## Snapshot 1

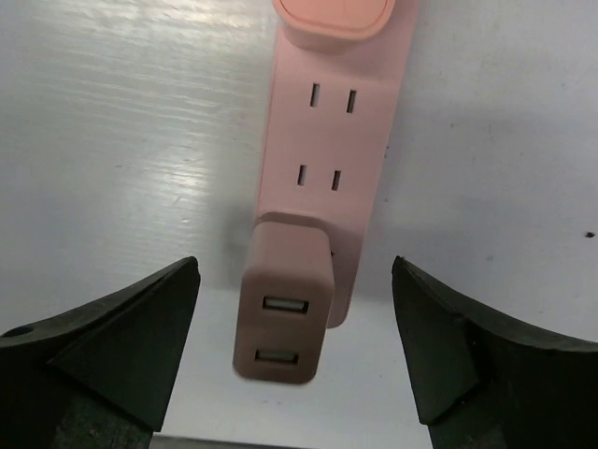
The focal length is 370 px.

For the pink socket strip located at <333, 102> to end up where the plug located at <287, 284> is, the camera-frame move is 0.6 inches to the left, 2.3 inches down and 1.0 inches back.
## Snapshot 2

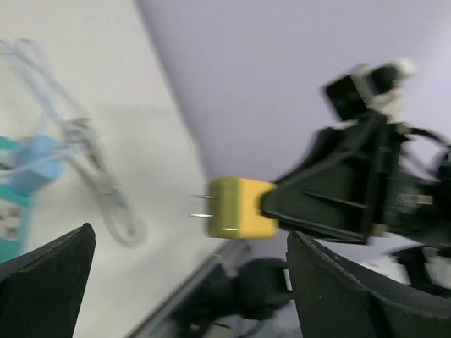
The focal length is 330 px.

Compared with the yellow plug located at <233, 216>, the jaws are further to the left in the image.
